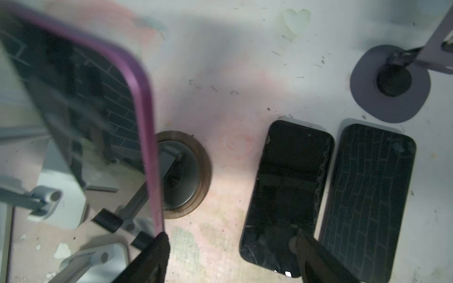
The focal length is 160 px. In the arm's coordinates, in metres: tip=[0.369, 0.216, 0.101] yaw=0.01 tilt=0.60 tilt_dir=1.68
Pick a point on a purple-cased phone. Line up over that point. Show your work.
Purple-cased phone: at (121, 59)
Going straight down, the gripper lands at: (234, 205)
Error right in the picture ≈ -0.032 m
Error up in the picture ≈ 0.070 m
Picture right, in the arm's axes = (cos(yaw), sin(yaw)) = (cos(0.01), sin(0.01)) = (1.000, 0.010)
Picture up, in the arm's axes = (-sin(yaw), cos(yaw)) = (-0.010, 1.000)
Move = error right · picture right + error up · picture up = -0.032 · (1.000, 0.010) + 0.070 · (-0.010, 1.000) = (-0.033, 0.070) m
Goal = tip + move = (0.369, 0.216) + (-0.033, 0.070) = (0.336, 0.286) m
Length of the move = √((-0.033)² + 0.070²) = 0.077 m
Lined up before moving (within 0.02 m)? 0.077 ≥ 0.02, so no
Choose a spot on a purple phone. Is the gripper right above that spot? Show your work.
Purple phone: at (85, 81)
Going straight down, the gripper lands at: (234, 205)
Error right in the picture ≈ -0.052 m
Error up in the picture ≈ 0.068 m
Picture right, in the arm's axes = (cos(yaw), sin(yaw)) = (cos(0.01), sin(0.01)) = (1.000, 0.010)
Picture up, in the arm's axes = (-sin(yaw), cos(yaw)) = (-0.010, 1.000)
Move = error right · picture right + error up · picture up = -0.052 · (1.000, 0.010) + 0.068 · (-0.010, 1.000) = (-0.053, 0.067) m
Goal = tip + move = (0.369, 0.216) + (-0.053, 0.067) = (0.316, 0.283) m
Length of the move = √((-0.053)² + 0.067²) = 0.085 m
Lined up (within 0.02 m)? 0.085 ≥ 0.02, so no
